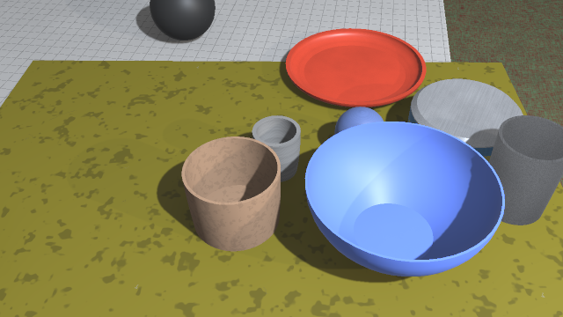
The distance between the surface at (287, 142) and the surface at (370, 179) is 66 millimeters.
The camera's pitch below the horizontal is 43°.
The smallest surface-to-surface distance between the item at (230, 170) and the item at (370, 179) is 17 millimeters.
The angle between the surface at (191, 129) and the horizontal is 0°.
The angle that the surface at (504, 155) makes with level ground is 89°.
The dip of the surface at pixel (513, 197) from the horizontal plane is 88°.
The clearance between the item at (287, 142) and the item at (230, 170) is 8 millimeters.
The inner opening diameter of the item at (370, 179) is 118 millimeters.
